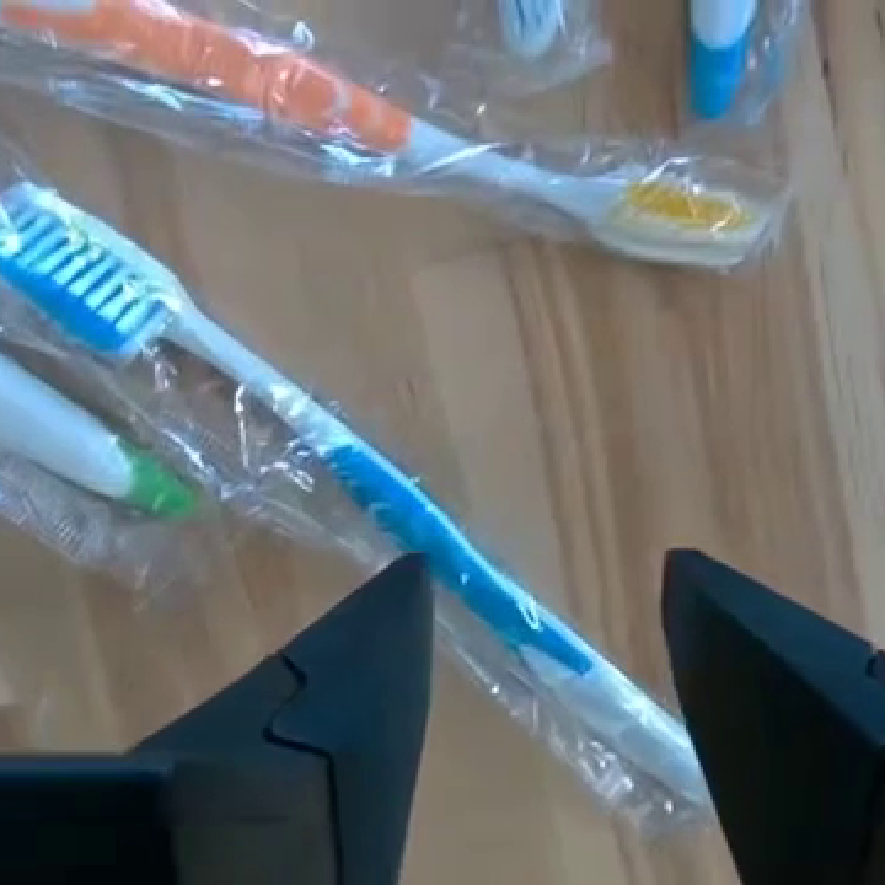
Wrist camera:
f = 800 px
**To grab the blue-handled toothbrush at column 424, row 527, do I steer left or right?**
Left.

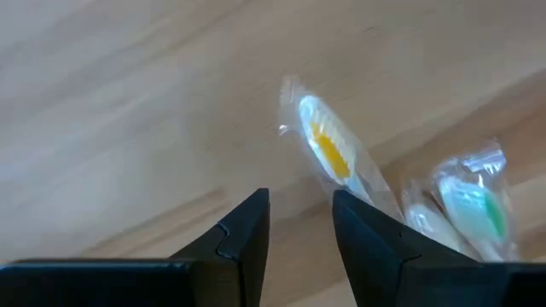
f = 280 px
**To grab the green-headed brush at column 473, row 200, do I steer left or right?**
Right.

